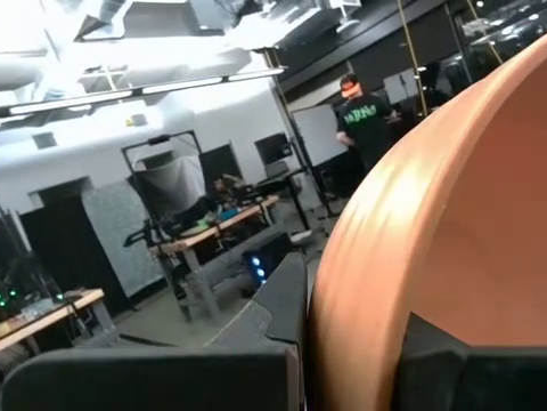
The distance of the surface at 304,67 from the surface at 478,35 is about 1.99 m.
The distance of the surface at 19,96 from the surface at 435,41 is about 3.85 m.
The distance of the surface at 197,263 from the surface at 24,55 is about 2.00 m.
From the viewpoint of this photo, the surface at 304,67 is 4.64 m away.
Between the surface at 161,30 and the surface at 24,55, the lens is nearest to the surface at 24,55.
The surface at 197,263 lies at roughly 3.15 m from the camera.
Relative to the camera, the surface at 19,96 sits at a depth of 2.98 m.
